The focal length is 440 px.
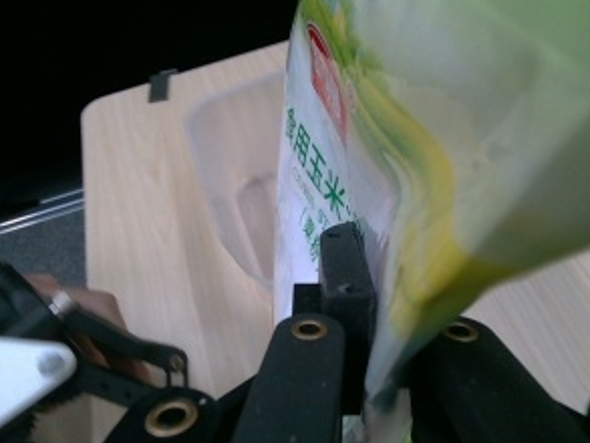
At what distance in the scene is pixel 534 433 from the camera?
0.165 feet

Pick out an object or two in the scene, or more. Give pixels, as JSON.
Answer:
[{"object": "green bag", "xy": [494, 115]}]

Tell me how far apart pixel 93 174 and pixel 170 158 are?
74 mm

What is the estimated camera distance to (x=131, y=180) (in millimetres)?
417

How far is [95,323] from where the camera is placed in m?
0.198

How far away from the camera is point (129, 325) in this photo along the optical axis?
1.090ft

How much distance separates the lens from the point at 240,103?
337 millimetres

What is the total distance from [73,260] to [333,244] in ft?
4.037

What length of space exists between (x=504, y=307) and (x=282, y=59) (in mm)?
348

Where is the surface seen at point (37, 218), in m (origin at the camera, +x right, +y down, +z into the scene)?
(-0.728, -0.008, 1.265)

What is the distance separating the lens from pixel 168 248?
1.204ft

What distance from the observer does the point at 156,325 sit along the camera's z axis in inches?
12.96

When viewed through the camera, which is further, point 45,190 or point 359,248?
point 45,190

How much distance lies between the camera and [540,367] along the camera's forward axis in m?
0.273

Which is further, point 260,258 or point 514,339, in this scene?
point 260,258

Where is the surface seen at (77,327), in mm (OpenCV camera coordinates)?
(-94, 46, 193)

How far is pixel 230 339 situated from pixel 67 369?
144 mm

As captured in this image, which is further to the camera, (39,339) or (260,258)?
(260,258)
